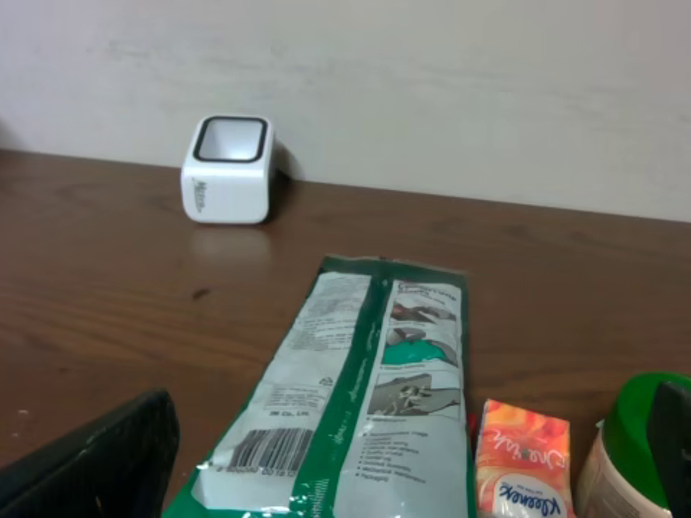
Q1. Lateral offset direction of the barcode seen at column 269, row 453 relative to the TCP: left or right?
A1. Hmm, left.

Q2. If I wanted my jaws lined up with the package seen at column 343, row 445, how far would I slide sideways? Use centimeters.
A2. Best guess: 3.2 centimeters left.

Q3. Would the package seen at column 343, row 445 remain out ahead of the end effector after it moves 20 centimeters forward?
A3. No.

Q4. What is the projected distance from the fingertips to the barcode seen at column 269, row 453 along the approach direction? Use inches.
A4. Approx. 3.8 inches.

